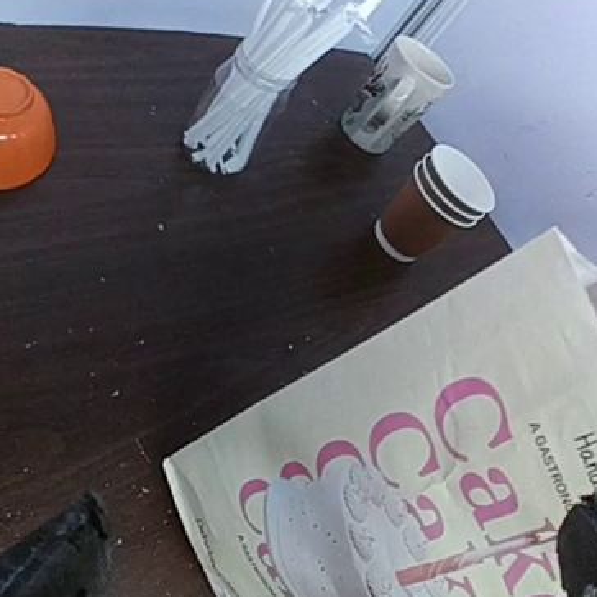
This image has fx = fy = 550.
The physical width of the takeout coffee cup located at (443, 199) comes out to 0.071 meters.
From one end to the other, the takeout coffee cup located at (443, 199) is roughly 0.135 meters.
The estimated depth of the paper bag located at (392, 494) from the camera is 0.221 meters.
